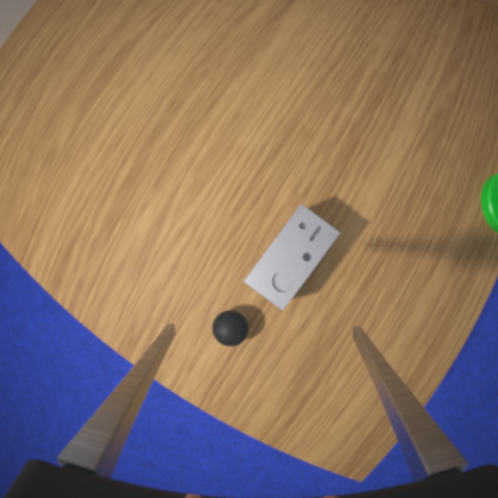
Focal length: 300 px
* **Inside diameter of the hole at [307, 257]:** 0.9 centimeters
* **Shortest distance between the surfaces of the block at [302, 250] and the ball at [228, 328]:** 3.8 centimeters
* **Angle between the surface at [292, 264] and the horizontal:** 1 deg
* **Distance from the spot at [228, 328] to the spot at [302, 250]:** 11.7 centimeters
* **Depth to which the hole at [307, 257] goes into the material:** 1.1 centimeters
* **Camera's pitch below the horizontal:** 83 deg
